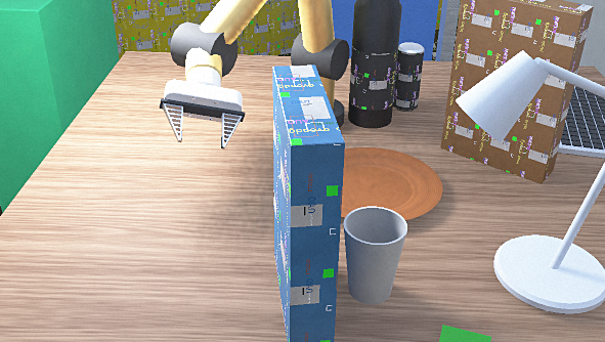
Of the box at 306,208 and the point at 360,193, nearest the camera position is the box at 306,208.
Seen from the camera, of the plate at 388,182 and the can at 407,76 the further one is the can.
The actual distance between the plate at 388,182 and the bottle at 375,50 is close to 256 millimetres.
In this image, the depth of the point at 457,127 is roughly 1139 millimetres.
